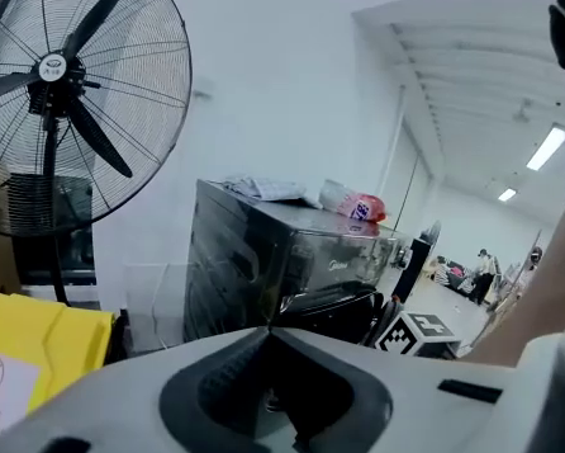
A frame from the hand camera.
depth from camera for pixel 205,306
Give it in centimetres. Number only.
46.6

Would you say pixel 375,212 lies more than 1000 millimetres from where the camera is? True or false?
false

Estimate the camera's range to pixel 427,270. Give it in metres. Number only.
4.028

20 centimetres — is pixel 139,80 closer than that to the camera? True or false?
false

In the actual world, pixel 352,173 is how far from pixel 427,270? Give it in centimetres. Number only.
408.1

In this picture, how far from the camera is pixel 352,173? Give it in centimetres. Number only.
161.8

